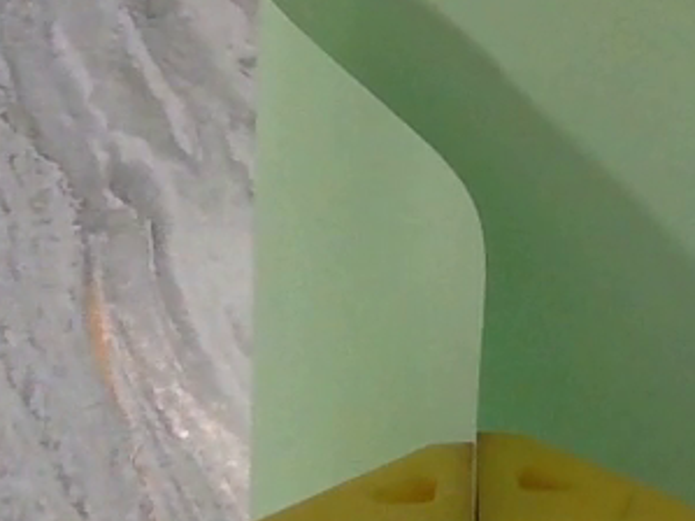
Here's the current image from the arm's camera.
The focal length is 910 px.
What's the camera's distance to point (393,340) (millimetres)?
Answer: about 106 mm
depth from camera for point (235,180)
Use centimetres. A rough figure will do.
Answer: about 13 cm
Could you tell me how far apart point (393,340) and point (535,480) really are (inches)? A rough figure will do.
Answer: about 1 in
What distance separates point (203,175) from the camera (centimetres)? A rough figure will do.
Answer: about 14 cm
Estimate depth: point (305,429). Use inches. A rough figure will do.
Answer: about 5 in
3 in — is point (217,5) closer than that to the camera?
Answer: no
